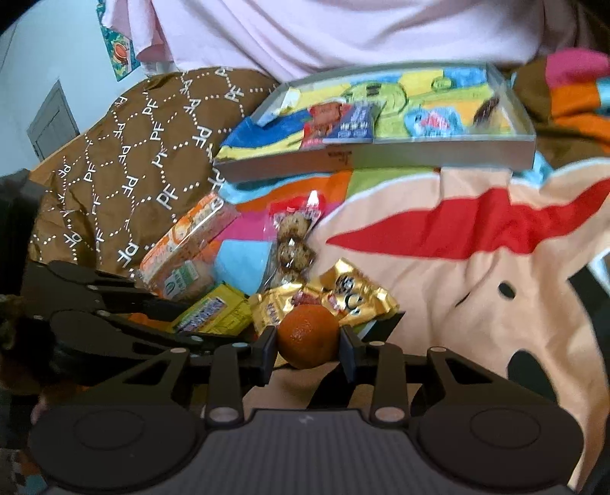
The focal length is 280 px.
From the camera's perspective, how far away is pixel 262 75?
403mm

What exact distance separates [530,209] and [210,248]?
1.016ft

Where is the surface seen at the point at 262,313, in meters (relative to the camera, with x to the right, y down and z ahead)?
(-0.035, 0.038, 0.218)

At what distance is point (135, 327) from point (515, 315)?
21.7cm

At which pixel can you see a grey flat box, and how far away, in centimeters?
[381,156], 23.3 centimeters

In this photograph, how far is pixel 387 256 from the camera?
0.219 m

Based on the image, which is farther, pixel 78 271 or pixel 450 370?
pixel 78 271

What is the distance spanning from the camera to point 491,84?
0.267m

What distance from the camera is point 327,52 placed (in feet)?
1.230

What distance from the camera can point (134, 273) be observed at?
29.3 centimetres

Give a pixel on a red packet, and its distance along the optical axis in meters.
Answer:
(324, 122), 0.306 meters

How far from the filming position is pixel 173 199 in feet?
1.124

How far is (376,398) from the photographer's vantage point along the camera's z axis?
63mm

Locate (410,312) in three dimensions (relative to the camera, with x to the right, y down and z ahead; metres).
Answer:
(0.076, 0.035, 0.196)

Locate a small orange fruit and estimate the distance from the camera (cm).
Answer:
(308,335), 12.9 cm

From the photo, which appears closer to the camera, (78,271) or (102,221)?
(78,271)

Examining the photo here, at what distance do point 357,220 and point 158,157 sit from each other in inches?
12.01

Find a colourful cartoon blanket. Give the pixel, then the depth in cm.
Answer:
(457, 266), 18.9 cm

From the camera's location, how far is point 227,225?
29.8cm

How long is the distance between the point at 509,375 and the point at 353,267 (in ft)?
0.472

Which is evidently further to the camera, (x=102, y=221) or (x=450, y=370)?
(x=102, y=221)
